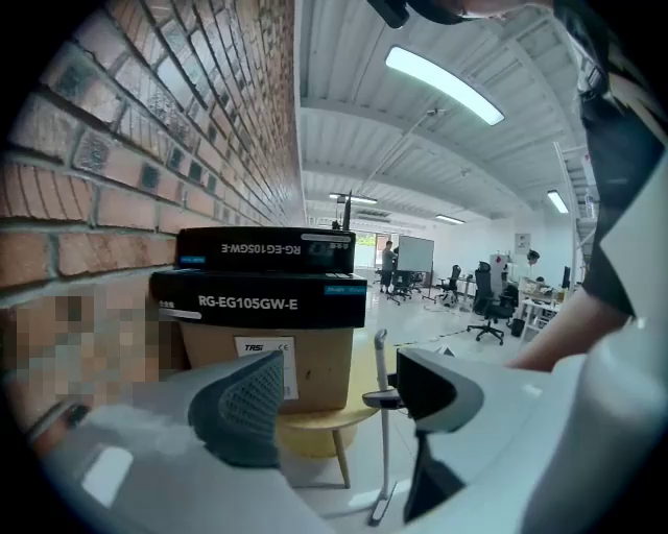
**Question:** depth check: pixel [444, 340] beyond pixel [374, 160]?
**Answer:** no

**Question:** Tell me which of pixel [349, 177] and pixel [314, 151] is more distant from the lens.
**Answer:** pixel [349, 177]

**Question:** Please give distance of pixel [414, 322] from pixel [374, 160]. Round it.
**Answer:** 3.0 meters

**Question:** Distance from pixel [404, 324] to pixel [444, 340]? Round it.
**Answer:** 0.7 meters

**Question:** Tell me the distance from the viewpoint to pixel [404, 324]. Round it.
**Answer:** 2.4 meters

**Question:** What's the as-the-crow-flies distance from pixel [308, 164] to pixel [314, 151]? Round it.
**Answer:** 0.4 meters

